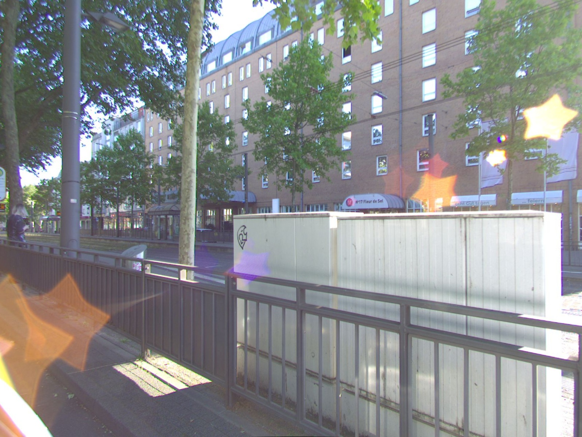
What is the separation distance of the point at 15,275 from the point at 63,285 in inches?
136

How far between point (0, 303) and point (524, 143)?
13849mm

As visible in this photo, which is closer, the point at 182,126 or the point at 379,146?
the point at 182,126

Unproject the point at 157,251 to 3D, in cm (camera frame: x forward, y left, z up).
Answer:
(2483, 906, -216)

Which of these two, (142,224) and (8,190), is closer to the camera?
(8,190)

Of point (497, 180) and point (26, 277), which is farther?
point (497, 180)

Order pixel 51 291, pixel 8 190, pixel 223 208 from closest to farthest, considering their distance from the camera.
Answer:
pixel 51 291 → pixel 8 190 → pixel 223 208

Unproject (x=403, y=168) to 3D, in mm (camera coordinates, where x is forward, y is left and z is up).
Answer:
(30647, -9542, 4144)

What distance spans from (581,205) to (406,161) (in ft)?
40.4

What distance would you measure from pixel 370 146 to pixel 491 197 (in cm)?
1130

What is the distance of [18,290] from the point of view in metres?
7.69

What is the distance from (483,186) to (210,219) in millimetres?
37775

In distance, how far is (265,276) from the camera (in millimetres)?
11455

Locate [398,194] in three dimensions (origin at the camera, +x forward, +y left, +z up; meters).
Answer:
(30.93, -9.26, 2.01)

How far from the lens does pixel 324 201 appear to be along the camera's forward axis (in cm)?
3659

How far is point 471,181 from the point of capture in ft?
87.7

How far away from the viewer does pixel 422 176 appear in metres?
29.5

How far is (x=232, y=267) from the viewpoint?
47.4 feet

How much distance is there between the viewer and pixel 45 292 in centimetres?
629

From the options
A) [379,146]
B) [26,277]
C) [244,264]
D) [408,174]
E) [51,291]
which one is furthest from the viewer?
[379,146]

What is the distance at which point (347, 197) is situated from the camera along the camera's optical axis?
31167mm

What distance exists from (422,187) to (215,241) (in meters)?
17.2

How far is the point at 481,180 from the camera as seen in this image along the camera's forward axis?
2207 cm
